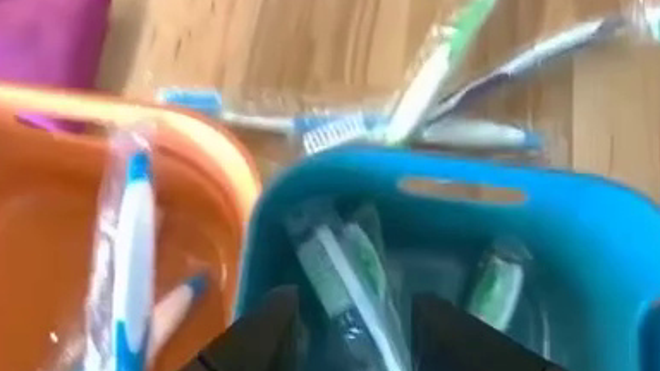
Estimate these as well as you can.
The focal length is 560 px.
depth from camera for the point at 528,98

28.5 cm

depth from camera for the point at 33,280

23.2 cm

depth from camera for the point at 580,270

22.2 cm

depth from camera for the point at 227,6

29.1 cm

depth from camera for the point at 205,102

26.9 cm

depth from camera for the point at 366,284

20.3 cm

